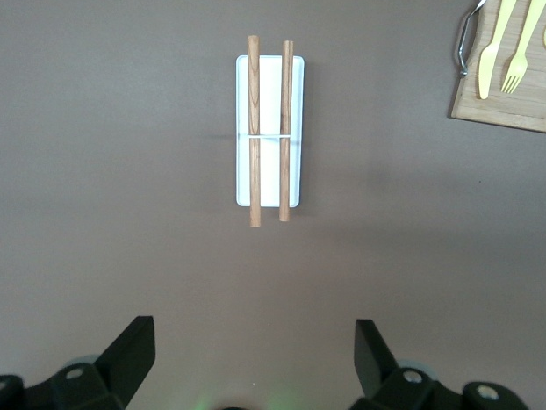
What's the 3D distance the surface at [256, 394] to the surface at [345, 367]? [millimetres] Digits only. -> 186
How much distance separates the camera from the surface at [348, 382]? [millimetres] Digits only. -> 665
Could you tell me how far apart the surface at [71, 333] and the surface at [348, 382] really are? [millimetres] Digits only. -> 549
